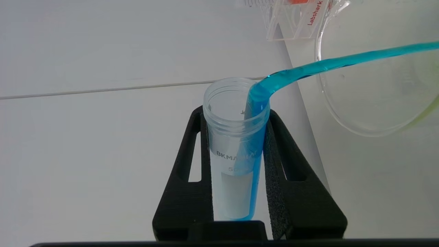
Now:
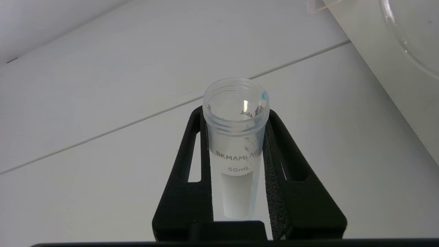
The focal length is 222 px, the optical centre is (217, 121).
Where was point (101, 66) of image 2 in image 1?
[43, 20]
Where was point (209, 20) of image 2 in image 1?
[178, 14]
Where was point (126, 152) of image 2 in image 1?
[49, 122]
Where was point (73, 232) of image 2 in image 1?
out of view
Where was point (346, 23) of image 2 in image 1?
[295, 59]
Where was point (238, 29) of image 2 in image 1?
[203, 33]
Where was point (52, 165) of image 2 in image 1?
out of view
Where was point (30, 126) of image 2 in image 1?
out of view
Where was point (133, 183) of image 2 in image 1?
[48, 157]
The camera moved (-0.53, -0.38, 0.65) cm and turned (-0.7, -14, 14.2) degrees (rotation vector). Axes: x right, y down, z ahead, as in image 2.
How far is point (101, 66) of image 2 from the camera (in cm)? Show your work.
Match in image 1: (43, 20)
Lens distortion: small
With the camera's turn undone = (43, 20) rotated by (0.7, 14, -14.2) degrees = (101, 65)
Parallax in y = 65 - 66 = -1 px, too small to triangulate
Estimated depth ≈ 54.6 cm
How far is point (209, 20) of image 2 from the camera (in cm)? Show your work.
Match in image 1: (178, 14)
Lens distortion: small
With the camera's turn undone = (178, 14) rotated by (0.7, 14, -14.2) degrees = (207, 20)
Parallax in x = 207 - 209 = -2 px, too small to triangulate
Estimated depth ≈ 48.4 cm
